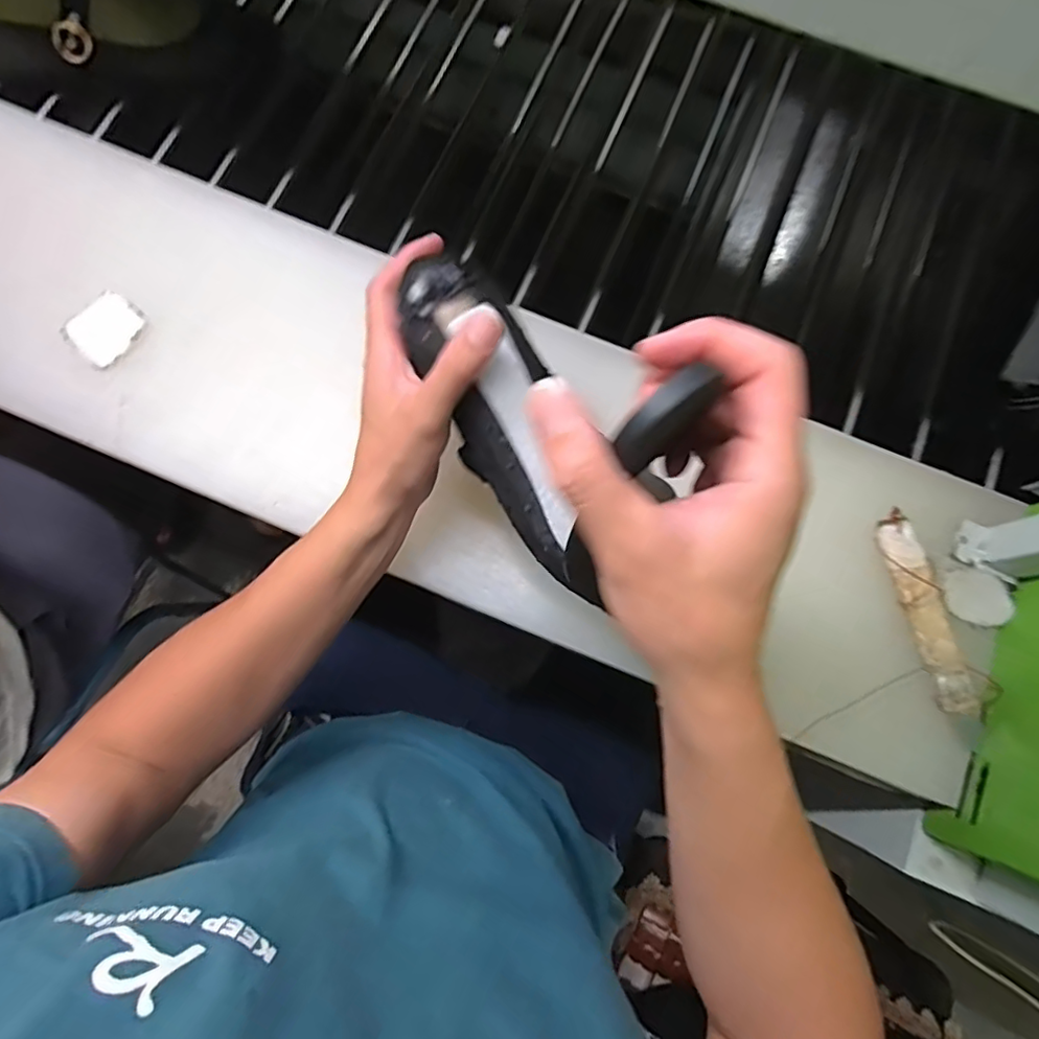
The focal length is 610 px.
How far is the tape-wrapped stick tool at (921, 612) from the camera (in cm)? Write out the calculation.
Edges: (883, 518), (971, 717)
True size parallel to the image plane ~ 15.6 cm
Apparent size = sqrt((971 - 883)**2 + (717 - 518)**2) = 218 px
Depth = focal length * true size / apparent size = 610 * 15.6 / 218 = 43.7 cm
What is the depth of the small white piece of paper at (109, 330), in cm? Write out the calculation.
Edges: (80, 356), (136, 306)
True size parallel to the image plane ~ 5.9 cm
Apparent size = sqrt((136 - 80)**2 + (356 - 306)**2) = 75 px
Depth = focal length * true size / apparent size = 610 * 5.9 / 75 = 48.0 cm
